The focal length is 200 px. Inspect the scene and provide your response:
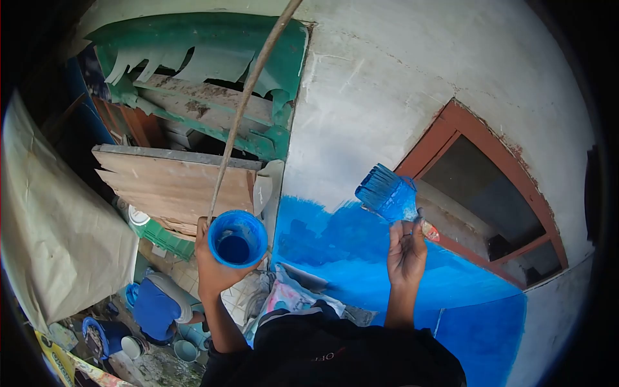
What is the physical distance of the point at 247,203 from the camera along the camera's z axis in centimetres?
70.3

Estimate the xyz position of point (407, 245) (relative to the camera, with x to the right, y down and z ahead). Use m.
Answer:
(0.200, 0.090, 0.315)

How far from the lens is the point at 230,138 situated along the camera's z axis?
159 mm

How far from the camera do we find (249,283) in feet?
7.246

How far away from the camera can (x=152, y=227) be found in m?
1.405

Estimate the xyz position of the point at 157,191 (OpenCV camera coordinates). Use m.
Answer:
(-0.603, -0.020, 0.690)

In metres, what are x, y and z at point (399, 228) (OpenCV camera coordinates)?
(0.175, 0.057, 0.306)

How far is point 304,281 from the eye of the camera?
1.860 meters

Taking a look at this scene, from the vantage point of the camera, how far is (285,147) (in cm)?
47.5

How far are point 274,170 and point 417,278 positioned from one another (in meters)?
0.455

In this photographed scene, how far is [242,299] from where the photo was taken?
210.5 cm

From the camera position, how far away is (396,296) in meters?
0.301

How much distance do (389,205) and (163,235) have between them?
6.654 feet

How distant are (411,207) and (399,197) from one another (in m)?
0.032

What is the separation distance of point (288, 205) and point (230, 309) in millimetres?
1981

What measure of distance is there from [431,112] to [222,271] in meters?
0.424

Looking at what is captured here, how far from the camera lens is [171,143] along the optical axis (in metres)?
1.029

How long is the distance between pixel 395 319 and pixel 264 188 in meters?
0.459
